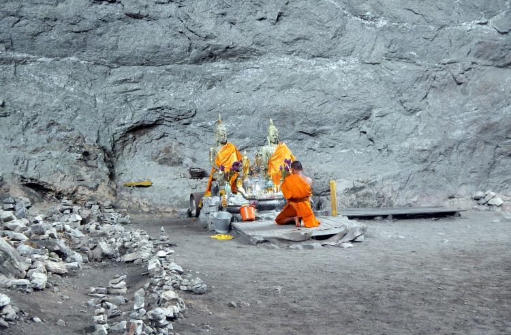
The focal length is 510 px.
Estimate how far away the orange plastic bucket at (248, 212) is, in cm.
914.1
